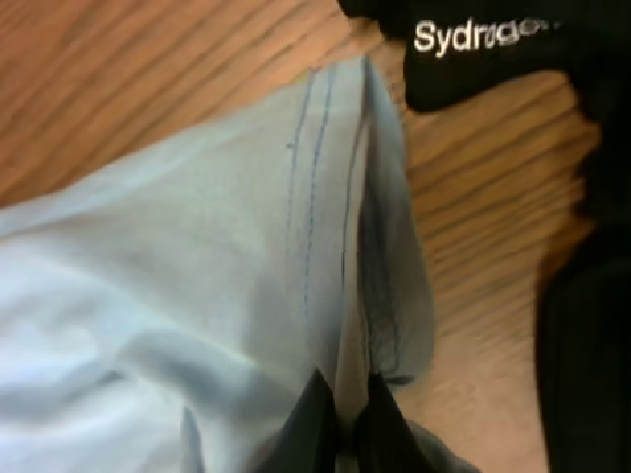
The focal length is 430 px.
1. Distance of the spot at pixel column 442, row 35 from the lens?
The spot at pixel column 442, row 35 sits about 134 millimeters away.
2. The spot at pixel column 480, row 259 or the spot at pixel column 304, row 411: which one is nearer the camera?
The spot at pixel column 304, row 411 is closer to the camera.
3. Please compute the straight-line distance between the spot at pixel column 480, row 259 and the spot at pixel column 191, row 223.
I get 119 millimeters.
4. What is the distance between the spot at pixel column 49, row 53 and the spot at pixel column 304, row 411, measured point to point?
About 193 millimeters apart.
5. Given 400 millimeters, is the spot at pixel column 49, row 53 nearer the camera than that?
yes
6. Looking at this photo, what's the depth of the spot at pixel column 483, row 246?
178 millimeters or so.
